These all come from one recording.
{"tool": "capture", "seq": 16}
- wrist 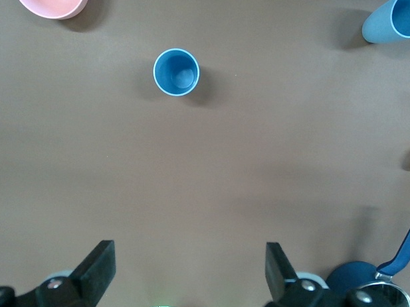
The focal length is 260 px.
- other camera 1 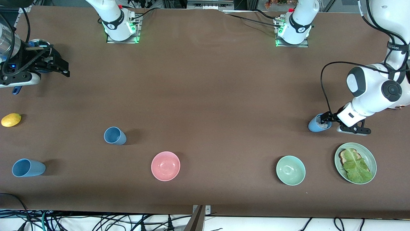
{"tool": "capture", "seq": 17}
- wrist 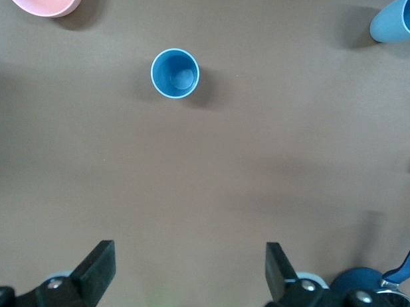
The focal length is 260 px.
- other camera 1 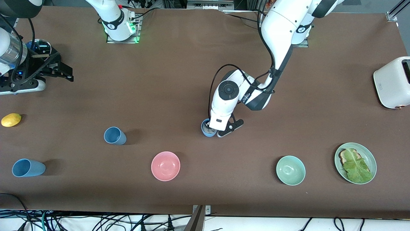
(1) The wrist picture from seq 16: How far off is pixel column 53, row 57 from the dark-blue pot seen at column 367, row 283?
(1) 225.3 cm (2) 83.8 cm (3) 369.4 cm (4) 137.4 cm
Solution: 2
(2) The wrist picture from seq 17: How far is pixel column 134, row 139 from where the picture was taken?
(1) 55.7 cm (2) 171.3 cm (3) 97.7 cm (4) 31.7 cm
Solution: 1
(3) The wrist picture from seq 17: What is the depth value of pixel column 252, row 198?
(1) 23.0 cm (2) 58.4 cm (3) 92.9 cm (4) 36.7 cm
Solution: 2
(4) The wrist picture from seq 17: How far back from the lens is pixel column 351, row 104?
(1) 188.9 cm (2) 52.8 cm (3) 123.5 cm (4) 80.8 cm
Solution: 2
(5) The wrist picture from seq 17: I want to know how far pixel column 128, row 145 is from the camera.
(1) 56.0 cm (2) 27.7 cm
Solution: 1
